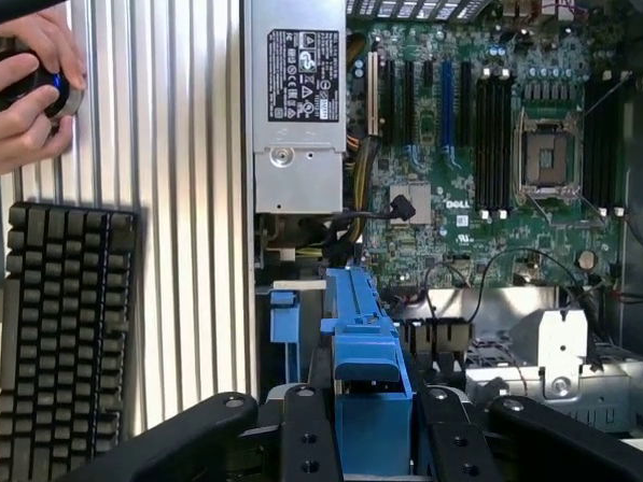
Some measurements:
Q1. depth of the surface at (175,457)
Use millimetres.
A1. 84

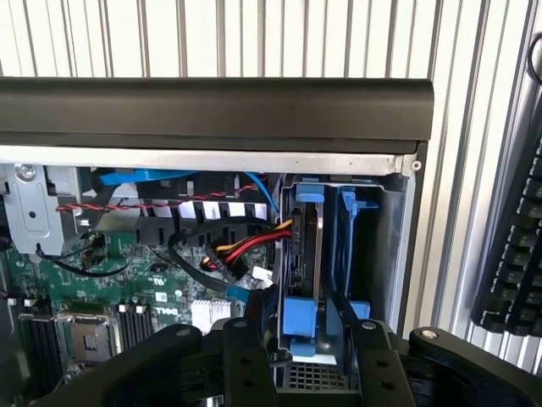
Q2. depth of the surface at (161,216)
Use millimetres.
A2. 276

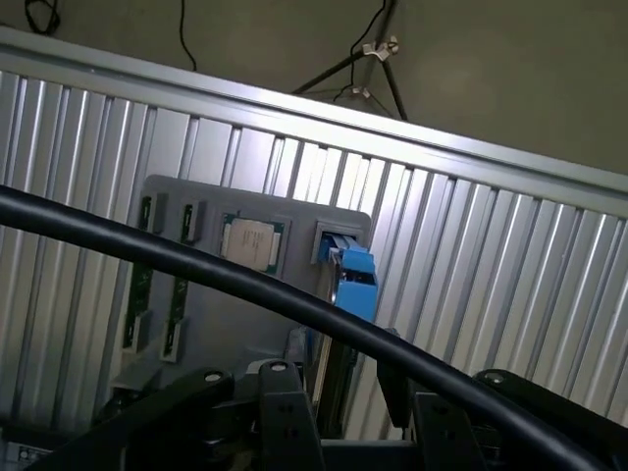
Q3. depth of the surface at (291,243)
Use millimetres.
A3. 344

